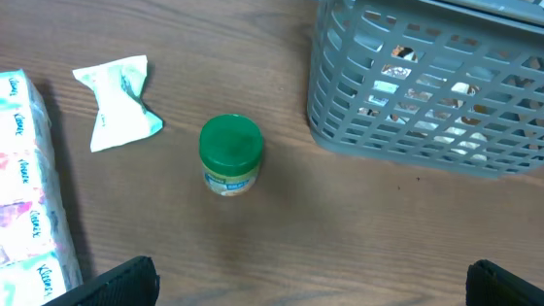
The green-lidded jar has a width of 6.1 cm.
The maximum extent of the green-lidded jar is roughly 9.3 cm.
